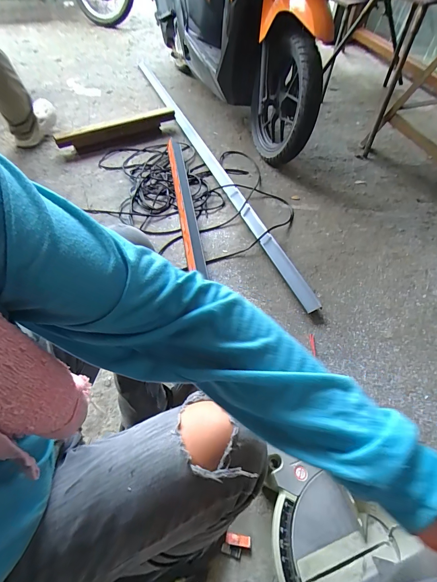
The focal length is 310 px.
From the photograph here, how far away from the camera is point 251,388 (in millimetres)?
259

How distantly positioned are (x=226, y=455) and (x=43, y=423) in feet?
0.64

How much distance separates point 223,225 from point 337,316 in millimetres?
532

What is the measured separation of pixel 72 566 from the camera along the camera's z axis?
314mm

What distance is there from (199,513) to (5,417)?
239 millimetres

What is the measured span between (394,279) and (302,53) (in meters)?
0.90

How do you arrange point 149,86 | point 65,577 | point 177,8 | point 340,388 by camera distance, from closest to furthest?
point 340,388 < point 65,577 < point 177,8 < point 149,86

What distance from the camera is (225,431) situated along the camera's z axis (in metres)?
0.36

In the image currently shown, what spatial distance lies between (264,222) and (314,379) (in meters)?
0.97

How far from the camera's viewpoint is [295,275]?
3.311ft

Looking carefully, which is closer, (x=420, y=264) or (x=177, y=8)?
(x=420, y=264)

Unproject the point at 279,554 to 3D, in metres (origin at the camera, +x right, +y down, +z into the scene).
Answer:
(0.111, 0.479, 0.556)

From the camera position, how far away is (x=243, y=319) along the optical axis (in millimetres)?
267

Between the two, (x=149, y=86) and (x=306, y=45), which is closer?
(x=306, y=45)

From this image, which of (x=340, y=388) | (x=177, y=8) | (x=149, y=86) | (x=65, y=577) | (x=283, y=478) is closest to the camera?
(x=340, y=388)

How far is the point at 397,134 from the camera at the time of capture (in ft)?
4.92

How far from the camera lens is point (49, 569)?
31.4 cm

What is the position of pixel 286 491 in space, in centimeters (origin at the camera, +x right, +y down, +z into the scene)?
(13.6, 40.0, 61.3)

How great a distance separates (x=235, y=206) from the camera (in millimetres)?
1248

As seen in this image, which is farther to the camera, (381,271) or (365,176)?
(365,176)

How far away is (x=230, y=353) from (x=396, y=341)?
83.1 centimetres

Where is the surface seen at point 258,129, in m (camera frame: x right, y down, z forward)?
(0.207, -0.828, 1.569)

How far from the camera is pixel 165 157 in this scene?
4.757 ft
